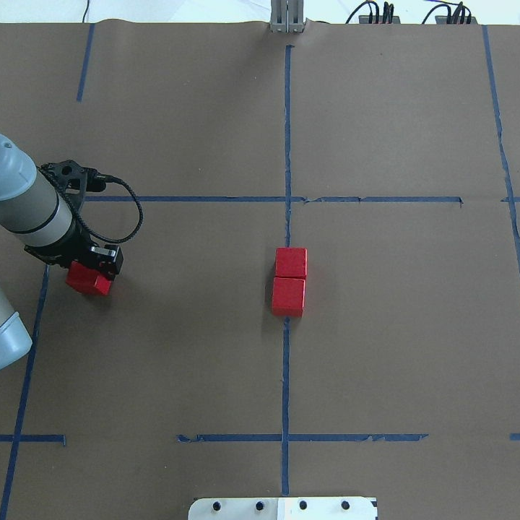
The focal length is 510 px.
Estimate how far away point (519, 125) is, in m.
0.959
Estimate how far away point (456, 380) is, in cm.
79.0
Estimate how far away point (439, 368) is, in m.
0.795
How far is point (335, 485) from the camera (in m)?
0.734
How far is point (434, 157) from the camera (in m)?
0.933
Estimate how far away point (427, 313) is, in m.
0.824
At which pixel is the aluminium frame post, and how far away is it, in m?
(286, 16), 0.992 m
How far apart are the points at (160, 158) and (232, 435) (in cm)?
50.5
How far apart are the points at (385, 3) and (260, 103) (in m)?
0.418
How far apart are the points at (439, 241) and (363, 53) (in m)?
0.428
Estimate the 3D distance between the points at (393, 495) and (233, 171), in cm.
59.5
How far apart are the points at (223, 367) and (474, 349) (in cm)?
39.9
